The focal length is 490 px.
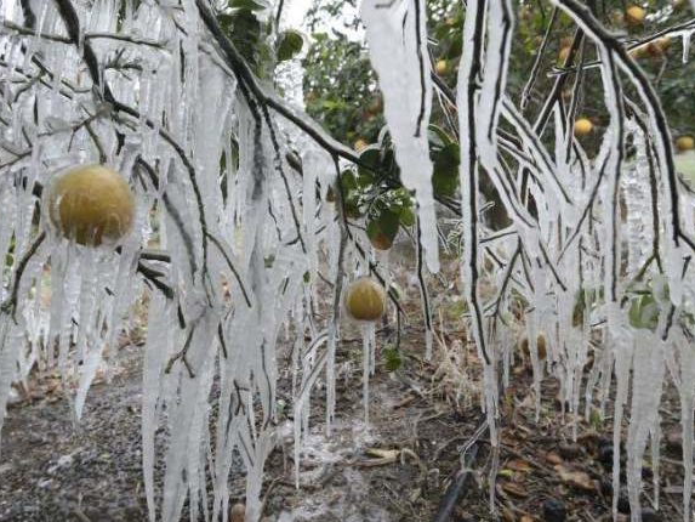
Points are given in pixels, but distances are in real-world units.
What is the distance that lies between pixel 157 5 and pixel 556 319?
899 mm

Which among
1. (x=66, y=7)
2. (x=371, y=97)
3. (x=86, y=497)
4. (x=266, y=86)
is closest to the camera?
(x=66, y=7)

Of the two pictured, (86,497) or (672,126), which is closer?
(86,497)

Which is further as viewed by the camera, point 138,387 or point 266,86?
point 138,387

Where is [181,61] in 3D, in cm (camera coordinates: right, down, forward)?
(-18, -22, 52)

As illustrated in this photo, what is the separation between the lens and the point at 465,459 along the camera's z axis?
1.29 metres

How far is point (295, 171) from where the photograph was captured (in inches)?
28.5

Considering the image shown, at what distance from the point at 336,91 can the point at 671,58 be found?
3.94 feet

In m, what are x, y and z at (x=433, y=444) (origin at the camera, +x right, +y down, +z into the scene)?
(0.25, 0.54, 1.46)

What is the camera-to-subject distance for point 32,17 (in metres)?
0.54

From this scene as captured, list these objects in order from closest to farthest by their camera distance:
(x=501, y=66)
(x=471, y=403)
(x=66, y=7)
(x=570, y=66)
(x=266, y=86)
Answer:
(x=501, y=66) < (x=66, y=7) < (x=266, y=86) < (x=570, y=66) < (x=471, y=403)

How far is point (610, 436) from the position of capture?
1476 millimetres

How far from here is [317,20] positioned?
7.04 feet

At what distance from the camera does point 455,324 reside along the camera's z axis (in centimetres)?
223

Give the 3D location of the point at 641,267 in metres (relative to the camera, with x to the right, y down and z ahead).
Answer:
(0.36, 0.01, 0.63)

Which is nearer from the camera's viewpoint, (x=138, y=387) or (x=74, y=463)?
(x=74, y=463)

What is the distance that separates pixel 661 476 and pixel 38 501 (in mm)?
1643

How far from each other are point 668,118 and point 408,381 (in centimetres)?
141

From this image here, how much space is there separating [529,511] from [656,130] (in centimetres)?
112

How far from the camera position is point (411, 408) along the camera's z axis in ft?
5.42

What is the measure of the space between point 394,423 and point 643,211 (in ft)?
3.50

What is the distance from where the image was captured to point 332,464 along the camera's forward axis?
1349 mm

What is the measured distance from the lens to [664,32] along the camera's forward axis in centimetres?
66
